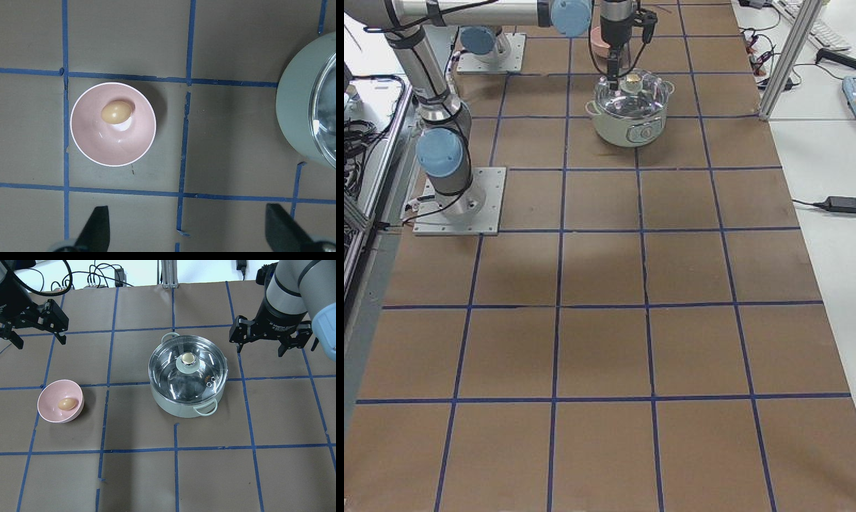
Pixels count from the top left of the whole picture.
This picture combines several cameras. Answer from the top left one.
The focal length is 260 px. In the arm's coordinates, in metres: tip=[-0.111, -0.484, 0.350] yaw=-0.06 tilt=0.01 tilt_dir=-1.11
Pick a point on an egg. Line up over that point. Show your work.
Egg: pixel (115, 112)
Going straight down, the gripper lands at: (172, 127)
Offset right in the image ≈ -0.104 m
Offset up in the image ≈ 0.037 m
Image right, in the arm's axes = (cos(yaw), sin(yaw)) = (cos(-0.06), sin(-0.06)) = (0.998, -0.060)
Image up, in the arm's axes = (-sin(yaw), cos(yaw)) = (0.060, 0.998)
Move = offset right × image right + offset up × image up = -0.104 × (0.998, -0.060) + 0.037 × (0.060, 0.998) = (-0.102, 0.043) m
Target = tip + move = (-0.111, -0.484) + (-0.102, 0.043) = (-0.213, -0.441) m
Distance to move = √((-0.102)² + 0.043²) = 0.111 m
Lined up to begin with (within 0.02 m)? 0.111 ≥ 0.02, so no
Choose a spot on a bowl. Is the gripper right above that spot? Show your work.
Bowl: pixel (114, 150)
Going straight down, the gripper lands at: (172, 127)
Offset right in the image ≈ -0.112 m
Offset up in the image ≈ -0.037 m
Image right, in the arm's axes = (cos(yaw), sin(yaw)) = (cos(-0.06), sin(-0.06)) = (0.998, -0.060)
Image up, in the arm's axes = (-sin(yaw), cos(yaw)) = (0.060, 0.998)
Move = offset right × image right + offset up × image up = -0.112 × (0.998, -0.060) + (-0.037) × (0.060, 0.998) = (-0.114, -0.030) m
Target = tip + move = (-0.111, -0.484) + (-0.114, -0.030) = (-0.225, -0.514) m
Distance to move = √((-0.114)² + (-0.030)²) = 0.118 m
Lined up (within 0.02 m)? 0.118 ≥ 0.02, so no
